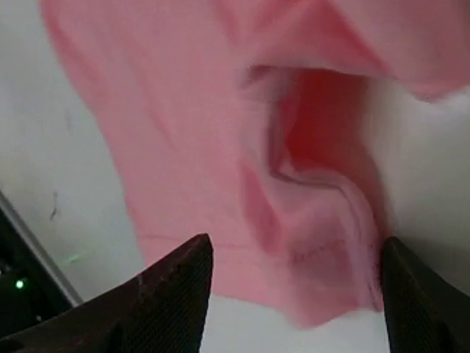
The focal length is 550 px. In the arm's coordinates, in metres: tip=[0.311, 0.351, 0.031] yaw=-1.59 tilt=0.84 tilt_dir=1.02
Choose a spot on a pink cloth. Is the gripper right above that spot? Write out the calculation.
Pink cloth: pixel (320, 196)
Spot straight below the gripper: (311, 239)
Gap right in the picture ~ 0.002 m
Gap up in the picture ~ 0.014 m
Picture right, in the arm's axes = (cos(yaw), sin(yaw)) = (cos(-1.59), sin(-1.59)) = (-0.019, -1.000)
Picture up, in the arm's axes = (-sin(yaw), cos(yaw)) = (1.000, -0.019)
Move = gap right * picture right + gap up * picture up = 0.002 * (-0.019, -1.000) + 0.014 * (1.000, -0.019) = (0.014, -0.002) m
Target = tip + move = (0.311, 0.351) + (0.014, -0.002) = (0.325, 0.349) m
Distance to move = sqrt(0.014**2 + (-0.002)**2) = 0.014 m
Lined up (within 0.02 m)? 0.014 < 0.02, so yes
